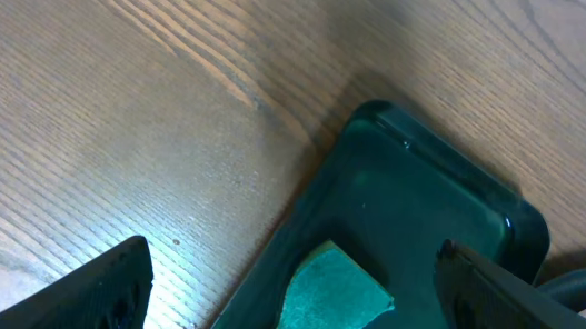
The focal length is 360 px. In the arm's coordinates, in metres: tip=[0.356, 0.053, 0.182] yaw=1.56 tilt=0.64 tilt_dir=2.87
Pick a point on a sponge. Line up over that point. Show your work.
Sponge: pixel (337, 299)
Going straight down, the gripper lands at: (245, 210)
Error right in the picture ≈ 0.065 m
Error up in the picture ≈ -0.059 m
Picture right, in the arm's axes = (cos(yaw), sin(yaw)) = (cos(1.56), sin(1.56)) = (0.011, 1.000)
Picture up, in the arm's axes = (-sin(yaw), cos(yaw)) = (-1.000, 0.011)
Move = error right · picture right + error up · picture up = 0.065 · (0.011, 1.000) + (-0.059) · (-1.000, 0.011) = (0.060, 0.064) m
Target = tip + move = (0.356, 0.053) + (0.060, 0.064) = (0.416, 0.117) m
Distance to move = √(0.060² + 0.064²) = 0.088 m
Lined up before moving (within 0.02 m)? 0.088 ≥ 0.02, so no
